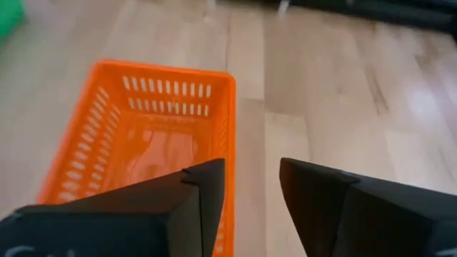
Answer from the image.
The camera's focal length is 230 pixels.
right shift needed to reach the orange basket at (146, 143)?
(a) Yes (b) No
b
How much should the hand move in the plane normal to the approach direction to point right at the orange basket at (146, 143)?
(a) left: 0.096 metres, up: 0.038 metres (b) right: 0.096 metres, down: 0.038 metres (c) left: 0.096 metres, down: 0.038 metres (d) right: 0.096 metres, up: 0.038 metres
c
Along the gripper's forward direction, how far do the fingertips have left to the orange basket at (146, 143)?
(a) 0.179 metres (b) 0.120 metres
b
